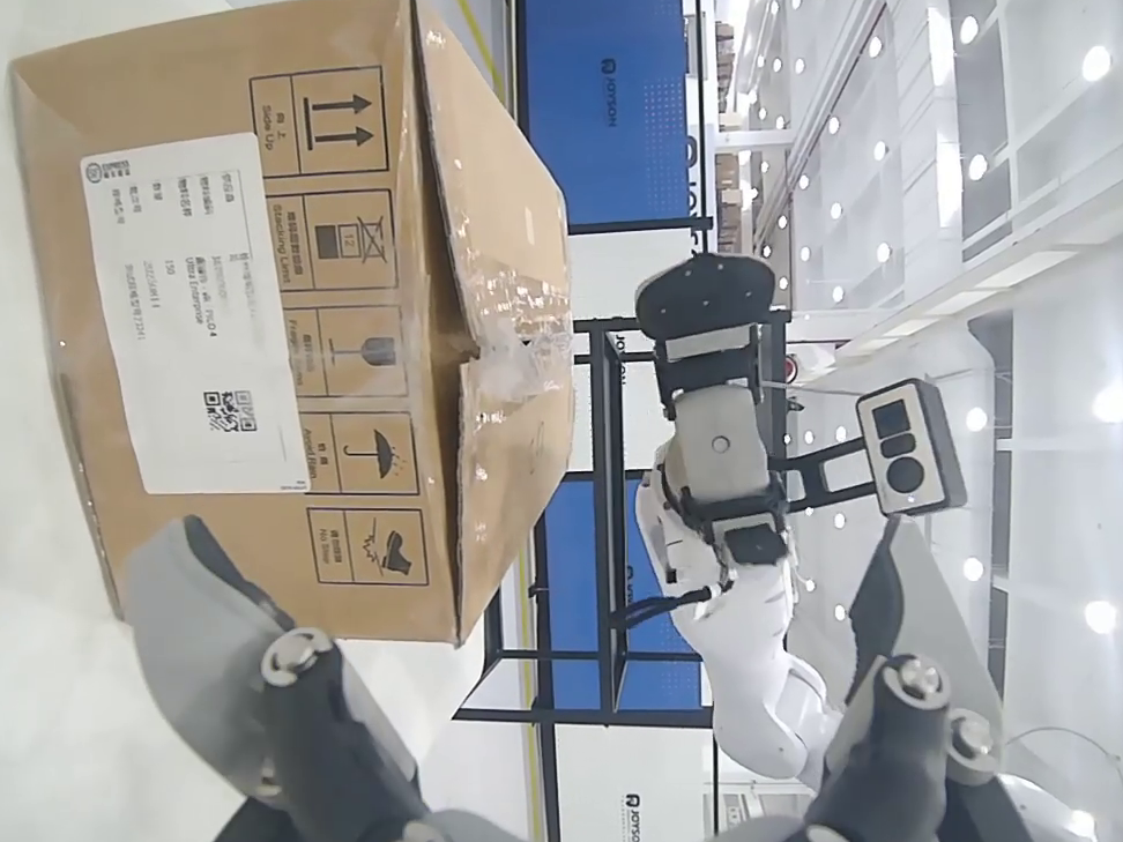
Physically, the white shipping label is about 5 inches in length.
The vector from the white shipping label @ column 191, row 323 to the cardboard box @ column 255, row 342 has a length of 1 inch.
